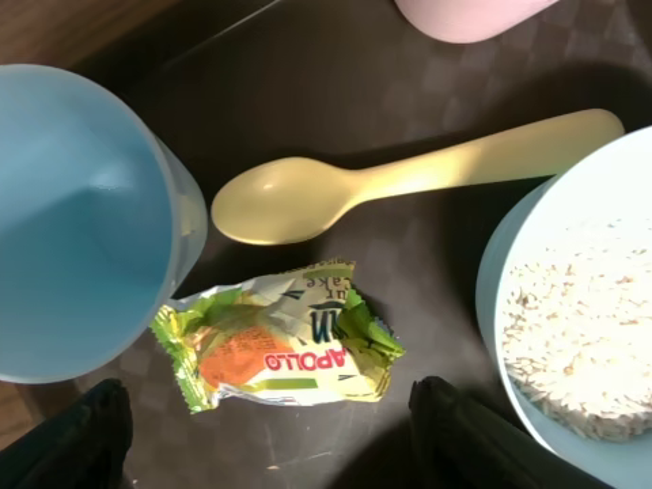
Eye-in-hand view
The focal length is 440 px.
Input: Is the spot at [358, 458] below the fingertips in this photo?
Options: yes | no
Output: yes
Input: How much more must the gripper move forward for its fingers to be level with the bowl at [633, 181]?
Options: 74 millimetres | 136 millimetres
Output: 74 millimetres
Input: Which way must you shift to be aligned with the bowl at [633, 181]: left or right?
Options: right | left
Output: right
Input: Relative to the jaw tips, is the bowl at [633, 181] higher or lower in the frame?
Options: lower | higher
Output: higher
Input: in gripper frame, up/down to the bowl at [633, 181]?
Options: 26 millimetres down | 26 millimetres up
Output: 26 millimetres up
